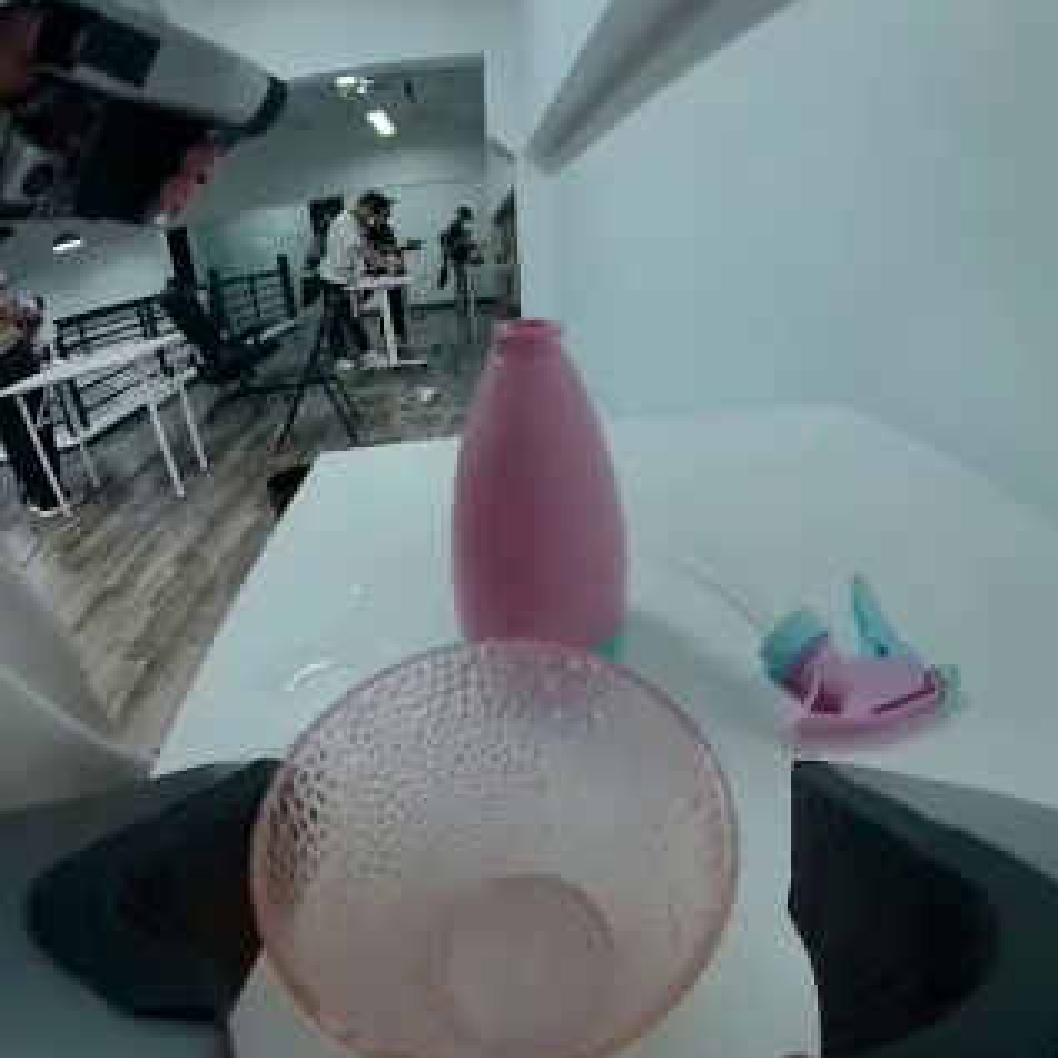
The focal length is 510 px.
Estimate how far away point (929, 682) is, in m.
0.19
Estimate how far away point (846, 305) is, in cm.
57.8
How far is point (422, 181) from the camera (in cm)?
461.8
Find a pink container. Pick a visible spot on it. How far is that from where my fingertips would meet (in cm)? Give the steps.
Where the fingertips would meet: pixel (493, 762), depth ≈ 10.7 cm
Pink container: pixel (539, 508), depth ≈ 19.7 cm
Ahead = object depth − fingertip depth = 19.7 − 10.7 = 9.0 cm
Right of the fingertips ≈ 1.3 cm
Down from the fingertips ≈ -5.9 cm
Straight-line distance = √(ahead² + right² + down²) = √(9.0² + 1.3² + (-5.9)²) = 10.8 cm
